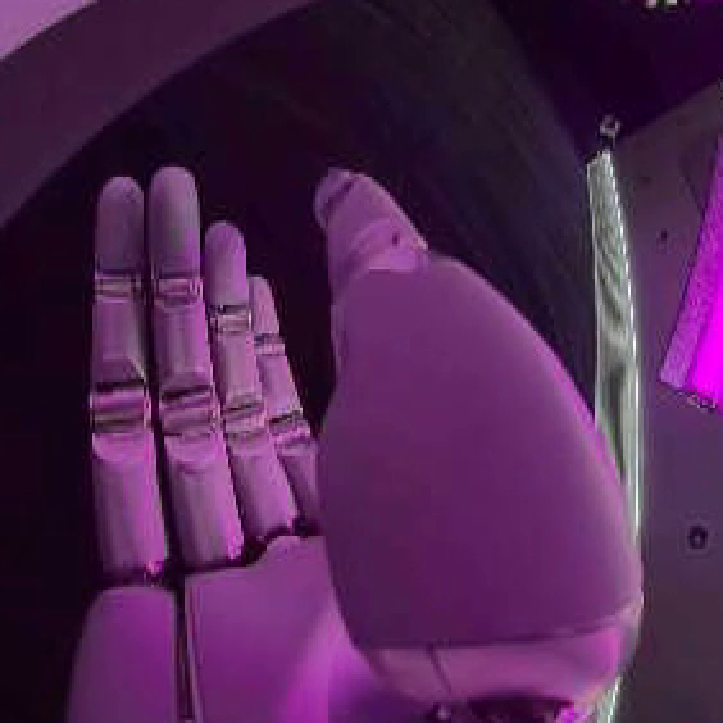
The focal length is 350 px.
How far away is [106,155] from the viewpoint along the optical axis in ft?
0.732

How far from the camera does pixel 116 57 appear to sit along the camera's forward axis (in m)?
0.172

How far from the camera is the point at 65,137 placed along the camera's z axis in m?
0.180

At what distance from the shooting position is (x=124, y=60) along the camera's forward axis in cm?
18.2

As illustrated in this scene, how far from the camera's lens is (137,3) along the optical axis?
15.0 centimetres
